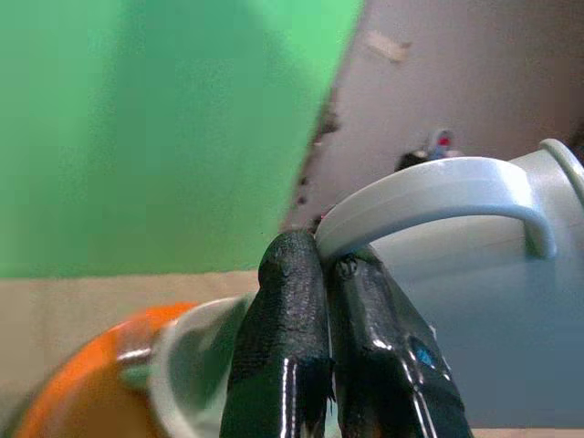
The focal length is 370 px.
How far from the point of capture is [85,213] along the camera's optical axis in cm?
36.0

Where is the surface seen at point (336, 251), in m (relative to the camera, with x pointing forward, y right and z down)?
(0.081, 0.009, 0.007)

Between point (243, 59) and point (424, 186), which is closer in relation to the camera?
point (424, 186)

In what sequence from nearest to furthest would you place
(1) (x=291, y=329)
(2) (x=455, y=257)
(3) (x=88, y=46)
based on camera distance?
(1) (x=291, y=329) < (2) (x=455, y=257) < (3) (x=88, y=46)

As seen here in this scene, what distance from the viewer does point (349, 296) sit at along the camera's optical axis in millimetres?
69

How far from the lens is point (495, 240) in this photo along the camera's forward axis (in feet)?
0.317

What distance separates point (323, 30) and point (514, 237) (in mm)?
373

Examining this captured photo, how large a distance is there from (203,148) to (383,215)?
1.127 ft

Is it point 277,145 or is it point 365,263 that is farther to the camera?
point 277,145

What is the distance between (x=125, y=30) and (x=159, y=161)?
11.9 centimetres

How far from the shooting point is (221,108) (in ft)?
1.255

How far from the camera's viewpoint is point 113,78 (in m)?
0.318

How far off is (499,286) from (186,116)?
33.6 centimetres

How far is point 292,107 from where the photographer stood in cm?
42.8

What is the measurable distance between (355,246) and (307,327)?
0.079 feet

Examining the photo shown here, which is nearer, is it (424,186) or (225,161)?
(424,186)

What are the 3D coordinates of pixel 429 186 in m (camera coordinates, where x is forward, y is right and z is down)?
(0.079, 0.028, -0.007)

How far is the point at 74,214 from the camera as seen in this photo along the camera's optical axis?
1.162ft

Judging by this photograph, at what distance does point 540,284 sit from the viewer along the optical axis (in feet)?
0.307

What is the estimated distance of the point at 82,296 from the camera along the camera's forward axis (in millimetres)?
359

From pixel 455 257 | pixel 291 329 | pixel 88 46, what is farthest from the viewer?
pixel 88 46

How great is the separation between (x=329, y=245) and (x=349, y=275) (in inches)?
0.44

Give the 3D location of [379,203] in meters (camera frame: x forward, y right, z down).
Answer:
(0.081, 0.018, -0.003)
